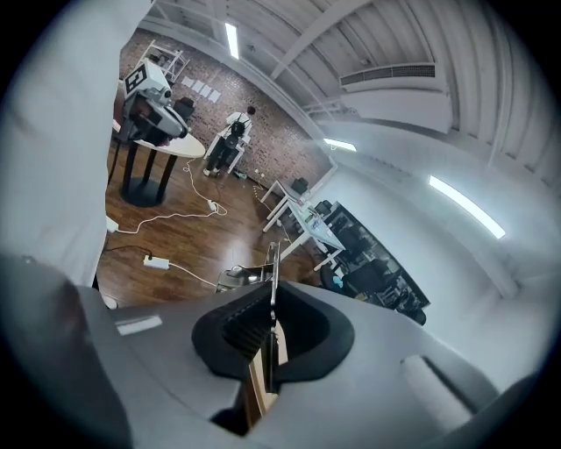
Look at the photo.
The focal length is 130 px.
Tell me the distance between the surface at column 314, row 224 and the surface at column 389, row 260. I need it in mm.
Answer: ~1921 mm
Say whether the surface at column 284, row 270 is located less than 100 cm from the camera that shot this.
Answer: no
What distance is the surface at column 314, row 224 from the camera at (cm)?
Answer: ~154.9 cm
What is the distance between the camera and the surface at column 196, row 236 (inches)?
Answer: ~50.4 in
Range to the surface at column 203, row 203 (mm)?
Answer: ~1738 mm
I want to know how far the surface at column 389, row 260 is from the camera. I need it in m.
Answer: ~2.057 m
